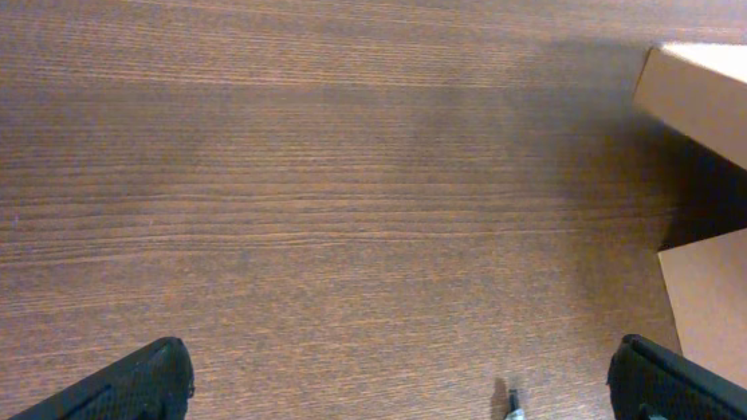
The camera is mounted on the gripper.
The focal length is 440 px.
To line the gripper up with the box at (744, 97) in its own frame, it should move 6.6 inches right and 1.0 inches up.
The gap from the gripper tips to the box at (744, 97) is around 8.9 inches.
